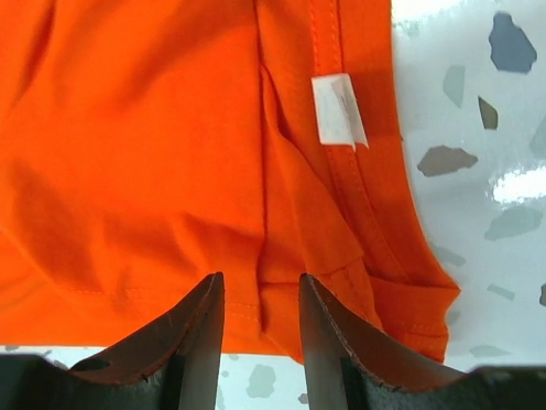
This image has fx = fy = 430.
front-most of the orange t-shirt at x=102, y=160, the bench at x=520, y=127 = The bench.
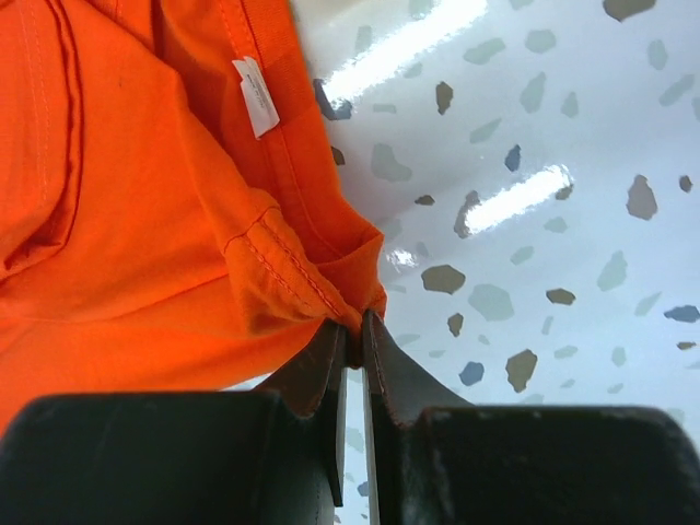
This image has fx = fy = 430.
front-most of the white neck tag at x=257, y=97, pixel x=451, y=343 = The white neck tag at x=257, y=97.
